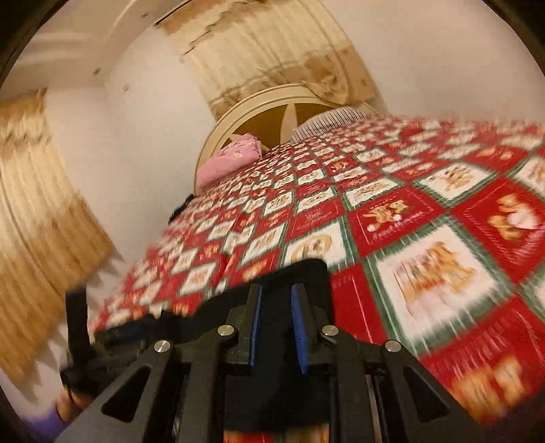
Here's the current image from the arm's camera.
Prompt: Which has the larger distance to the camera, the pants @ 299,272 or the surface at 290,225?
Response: surface at 290,225

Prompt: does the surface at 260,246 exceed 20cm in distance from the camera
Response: yes

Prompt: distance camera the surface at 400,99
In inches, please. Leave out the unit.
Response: 53.8

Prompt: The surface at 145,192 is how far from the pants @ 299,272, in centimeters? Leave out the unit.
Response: 239.2

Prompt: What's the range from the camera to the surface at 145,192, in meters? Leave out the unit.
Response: 2.006

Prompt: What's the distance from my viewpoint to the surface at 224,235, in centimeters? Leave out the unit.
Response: 52.0

